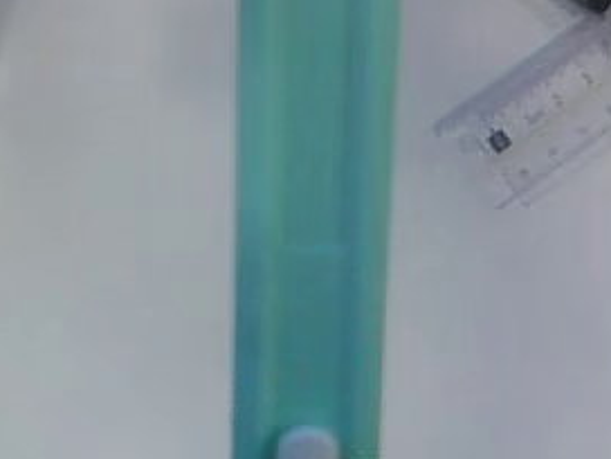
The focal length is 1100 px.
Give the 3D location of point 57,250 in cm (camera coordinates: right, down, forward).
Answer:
(-6.7, 0.6, 29.6)

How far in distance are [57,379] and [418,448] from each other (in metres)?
0.099

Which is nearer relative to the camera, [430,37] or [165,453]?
[165,453]

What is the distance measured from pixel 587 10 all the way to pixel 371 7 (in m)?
0.233

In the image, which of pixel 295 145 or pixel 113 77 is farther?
pixel 113 77

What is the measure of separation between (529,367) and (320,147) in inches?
8.42

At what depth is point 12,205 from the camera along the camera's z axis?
297mm

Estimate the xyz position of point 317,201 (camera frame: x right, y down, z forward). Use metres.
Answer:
(0.001, -0.003, 0.103)

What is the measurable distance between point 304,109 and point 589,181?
22.4 cm

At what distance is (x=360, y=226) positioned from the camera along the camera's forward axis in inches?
4.09

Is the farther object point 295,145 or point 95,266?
point 95,266

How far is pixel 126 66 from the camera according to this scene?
0.306m

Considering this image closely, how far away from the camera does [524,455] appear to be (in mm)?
299

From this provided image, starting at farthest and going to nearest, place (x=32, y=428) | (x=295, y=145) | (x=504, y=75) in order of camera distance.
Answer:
(x=504, y=75) > (x=32, y=428) > (x=295, y=145)

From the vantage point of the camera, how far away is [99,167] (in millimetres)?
301

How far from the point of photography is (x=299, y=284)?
104 mm

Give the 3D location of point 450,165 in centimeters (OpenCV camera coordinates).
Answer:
(4.0, -1.8, 30.9)

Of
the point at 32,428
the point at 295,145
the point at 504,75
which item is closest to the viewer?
the point at 295,145

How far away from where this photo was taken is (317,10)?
0.101m

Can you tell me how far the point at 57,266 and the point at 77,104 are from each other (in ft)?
0.147

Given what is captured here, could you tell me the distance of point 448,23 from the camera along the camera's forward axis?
0.315 meters

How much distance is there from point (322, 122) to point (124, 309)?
202 mm

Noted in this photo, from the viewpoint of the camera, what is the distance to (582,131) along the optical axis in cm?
31.3
